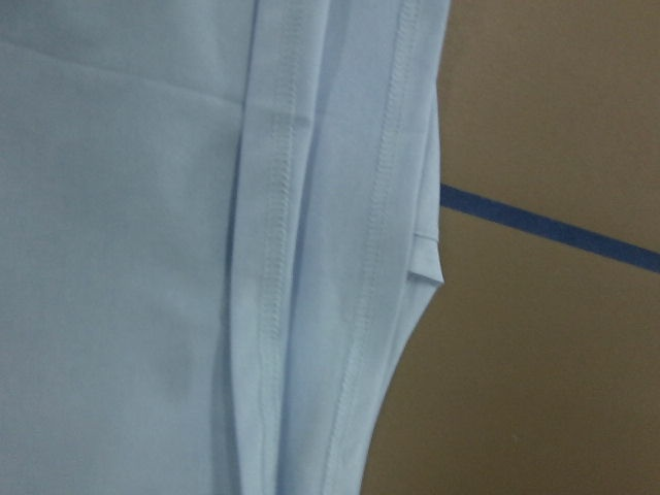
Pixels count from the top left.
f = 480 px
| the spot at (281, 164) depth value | 0.194 m. |
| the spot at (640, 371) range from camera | 0.247 m. |
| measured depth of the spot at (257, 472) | 0.195 m. |
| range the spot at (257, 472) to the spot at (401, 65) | 0.182 m. |
